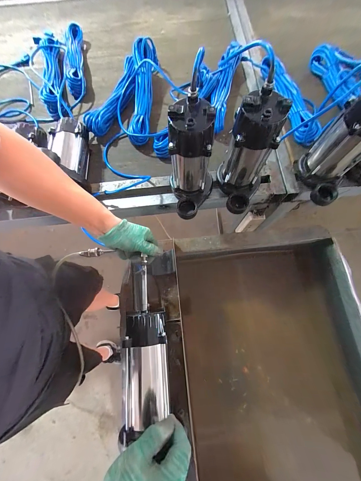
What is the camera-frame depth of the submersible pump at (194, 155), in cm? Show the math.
Edge pixels: (191, 92), (190, 219)
Real size parallel to the image plane ≈ 29.6 cm
Apparent size = √((191 − 190)² + (219 − 92)²) = 127 px
Focal length ≈ 190 px
Depth = focal length × real size / apparent size = 190 × 29.6 / 127 = 44.3 cm
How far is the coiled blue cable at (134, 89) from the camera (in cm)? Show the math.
Edge pixels: (152, 39), (90, 131)
Real size parallel to the image plane ≈ 36.5 cm
Apparent size = √((152 − 90)² + (131 − 39)²) = 111 px
Depth = focal length × real size / apparent size = 190 × 36.5 / 111 = 62.5 cm
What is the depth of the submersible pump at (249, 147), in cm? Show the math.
Edge pixels: (272, 83), (231, 213)
Real size parallel to the image plane ≈ 31.7 cm
Apparent size = √((272 − 231)² + (213 − 83)²) = 136 px
Depth = focal length × real size / apparent size = 190 × 31.7 / 136 = 44.3 cm
